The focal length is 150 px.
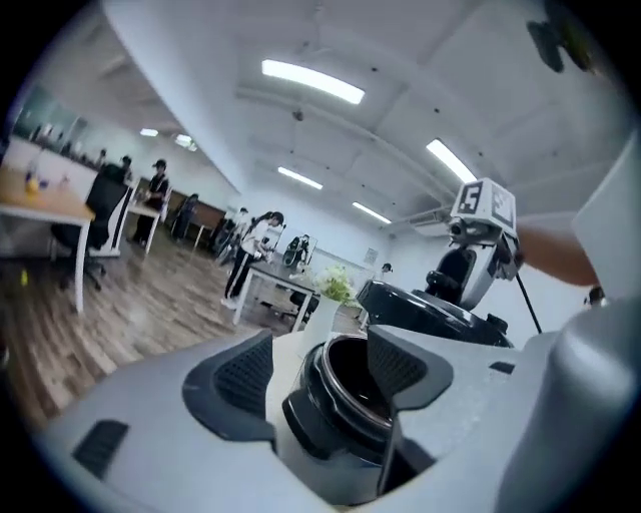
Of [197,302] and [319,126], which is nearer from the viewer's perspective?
[197,302]

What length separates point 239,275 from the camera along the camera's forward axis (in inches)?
80.33

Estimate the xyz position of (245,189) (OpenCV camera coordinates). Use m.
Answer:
(-2.659, -2.278, 4.723)

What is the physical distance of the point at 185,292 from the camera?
1668mm

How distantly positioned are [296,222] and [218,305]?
3760 mm

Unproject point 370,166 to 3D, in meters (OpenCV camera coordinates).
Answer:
(1.147, -2.111, 3.230)

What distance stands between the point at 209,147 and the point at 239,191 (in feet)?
7.430

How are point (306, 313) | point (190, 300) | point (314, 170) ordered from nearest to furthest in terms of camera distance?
point (190, 300)
point (306, 313)
point (314, 170)

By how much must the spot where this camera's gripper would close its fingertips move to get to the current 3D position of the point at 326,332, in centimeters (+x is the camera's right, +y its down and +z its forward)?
(0.6, 21.2, 37.4)

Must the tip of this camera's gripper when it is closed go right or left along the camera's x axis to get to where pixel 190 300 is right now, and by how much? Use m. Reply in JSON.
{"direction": "left", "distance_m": 1.730}

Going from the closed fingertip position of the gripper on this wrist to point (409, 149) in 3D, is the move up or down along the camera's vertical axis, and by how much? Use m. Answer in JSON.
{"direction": "up", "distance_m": 2.095}

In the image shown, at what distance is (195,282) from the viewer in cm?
209.7

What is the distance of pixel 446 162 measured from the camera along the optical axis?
1.486m

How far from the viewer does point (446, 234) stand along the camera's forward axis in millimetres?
3370

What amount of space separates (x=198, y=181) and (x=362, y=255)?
21.864 feet

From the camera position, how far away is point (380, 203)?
14.793 ft

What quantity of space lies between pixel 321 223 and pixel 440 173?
12.378 feet

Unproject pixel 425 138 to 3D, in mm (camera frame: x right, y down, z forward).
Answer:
(1821, -2058, 1967)

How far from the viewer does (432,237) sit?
397.4cm

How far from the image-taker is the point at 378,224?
5.496 metres

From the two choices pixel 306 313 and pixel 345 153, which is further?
pixel 345 153

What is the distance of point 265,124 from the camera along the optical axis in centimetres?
288.7

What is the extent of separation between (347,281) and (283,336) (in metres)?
0.353

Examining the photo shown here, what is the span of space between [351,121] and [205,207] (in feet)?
17.182

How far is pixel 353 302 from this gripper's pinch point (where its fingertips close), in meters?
0.409

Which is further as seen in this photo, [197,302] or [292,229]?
[292,229]

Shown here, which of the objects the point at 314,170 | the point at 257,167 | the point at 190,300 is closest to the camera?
the point at 190,300
